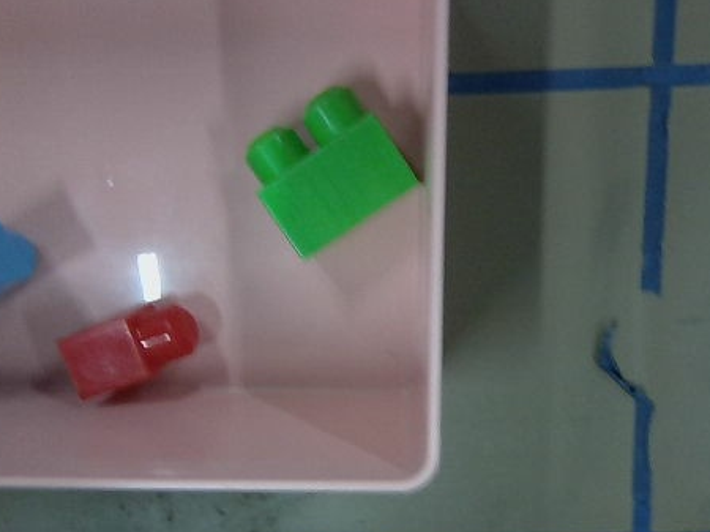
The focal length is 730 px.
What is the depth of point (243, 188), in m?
0.357
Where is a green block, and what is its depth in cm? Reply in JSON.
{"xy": [319, 193], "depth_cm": 32.6}
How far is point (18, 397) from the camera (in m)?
0.368
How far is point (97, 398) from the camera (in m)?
0.369
